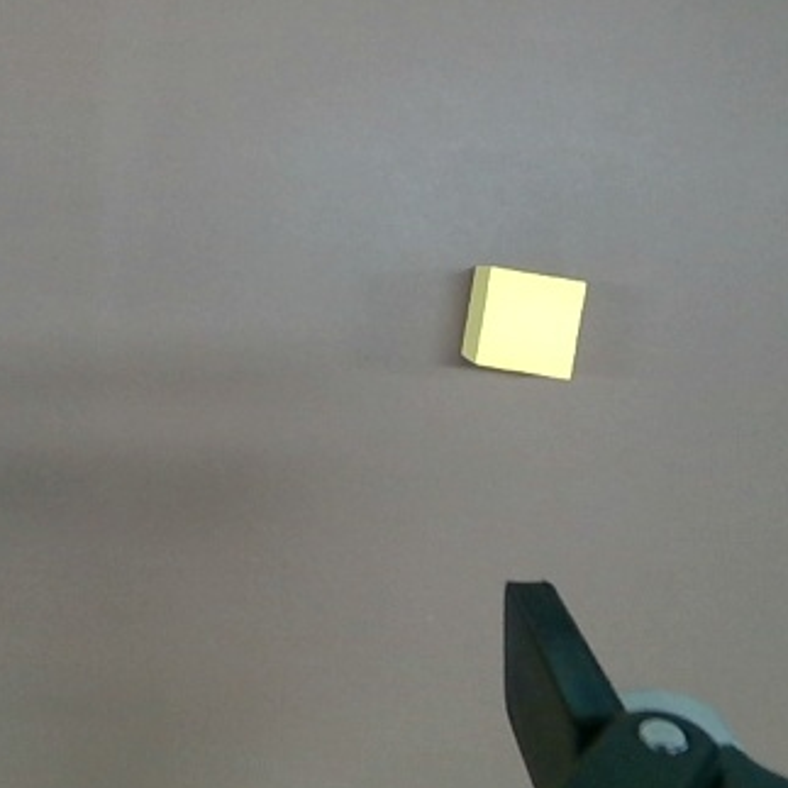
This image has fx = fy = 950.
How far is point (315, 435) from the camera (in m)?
0.651
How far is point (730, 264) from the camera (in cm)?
64.0
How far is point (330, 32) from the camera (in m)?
0.648
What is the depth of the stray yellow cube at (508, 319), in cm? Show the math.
Actual span ≈ 7.1 cm
Endpoints: (467, 313), (580, 332)
Span in pixels = √((580 - 467)² + (332 - 313)²) = 115 px
Depth = focal length · actual span / span in pixels = 950 · 7.1 / 115 = 58.7 cm
